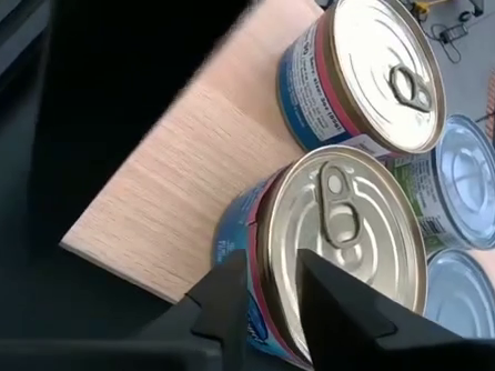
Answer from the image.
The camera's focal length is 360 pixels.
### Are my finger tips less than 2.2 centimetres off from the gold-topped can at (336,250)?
no

